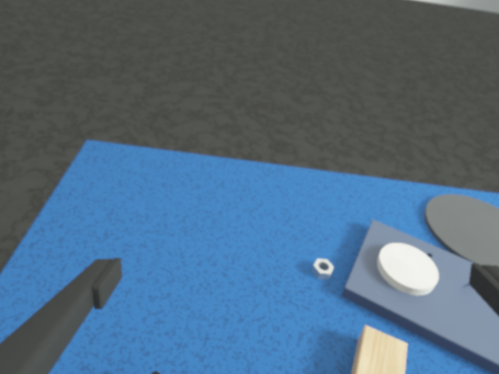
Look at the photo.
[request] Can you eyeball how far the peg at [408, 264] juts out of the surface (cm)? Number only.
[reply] 0.7
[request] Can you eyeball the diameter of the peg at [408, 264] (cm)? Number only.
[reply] 4.2
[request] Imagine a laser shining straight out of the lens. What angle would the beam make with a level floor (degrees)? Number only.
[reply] 38
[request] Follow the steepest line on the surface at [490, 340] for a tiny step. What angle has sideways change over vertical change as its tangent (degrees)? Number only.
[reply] 90
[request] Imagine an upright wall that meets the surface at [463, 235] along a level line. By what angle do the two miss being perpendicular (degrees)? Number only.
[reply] 0
